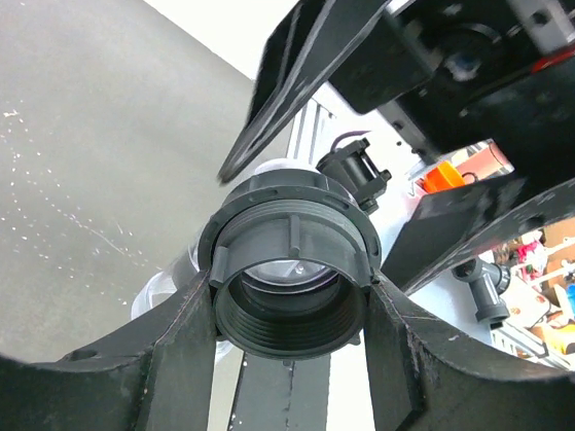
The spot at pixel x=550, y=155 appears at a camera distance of 169 mm.
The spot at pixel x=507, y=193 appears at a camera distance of 173 mm.
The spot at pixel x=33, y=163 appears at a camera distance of 389 mm.
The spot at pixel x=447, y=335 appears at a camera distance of 85 mm.
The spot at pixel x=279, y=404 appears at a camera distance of 414 mm.
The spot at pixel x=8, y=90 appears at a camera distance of 411 mm.
